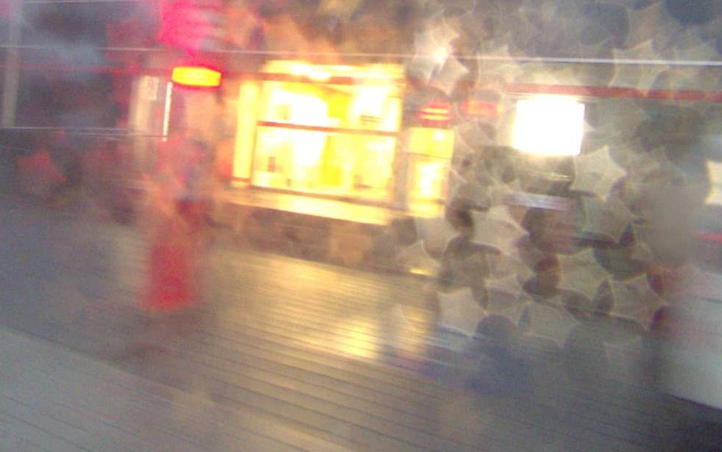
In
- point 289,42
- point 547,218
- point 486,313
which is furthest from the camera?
point 289,42

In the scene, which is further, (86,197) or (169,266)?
(86,197)

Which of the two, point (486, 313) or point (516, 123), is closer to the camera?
point (486, 313)

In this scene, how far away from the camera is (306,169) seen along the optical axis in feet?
56.6

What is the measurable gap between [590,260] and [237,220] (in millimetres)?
4740

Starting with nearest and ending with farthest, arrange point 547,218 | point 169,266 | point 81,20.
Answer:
1. point 169,266
2. point 547,218
3. point 81,20

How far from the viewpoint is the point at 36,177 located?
11712 millimetres

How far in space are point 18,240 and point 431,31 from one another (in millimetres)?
7281

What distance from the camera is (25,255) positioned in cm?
722

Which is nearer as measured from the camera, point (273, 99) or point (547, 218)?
point (547, 218)

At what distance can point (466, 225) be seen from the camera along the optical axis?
9421mm

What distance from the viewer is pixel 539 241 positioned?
9376 millimetres

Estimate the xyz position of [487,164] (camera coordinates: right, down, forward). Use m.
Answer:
(1.53, -0.73, 9.09)

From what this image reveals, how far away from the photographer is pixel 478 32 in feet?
38.5

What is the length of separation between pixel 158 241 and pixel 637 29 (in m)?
8.18

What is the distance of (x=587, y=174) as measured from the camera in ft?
36.4

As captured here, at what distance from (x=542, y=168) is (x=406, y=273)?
6.66 ft

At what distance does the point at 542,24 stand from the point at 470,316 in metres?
5.90

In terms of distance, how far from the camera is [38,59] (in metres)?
15.5

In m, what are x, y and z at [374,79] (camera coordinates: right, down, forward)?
(0.22, -2.42, 12.48)

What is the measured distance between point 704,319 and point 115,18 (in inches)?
536

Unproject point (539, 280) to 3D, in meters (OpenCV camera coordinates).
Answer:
(2.13, 0.61, 9.25)

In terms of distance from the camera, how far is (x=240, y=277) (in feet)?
25.0
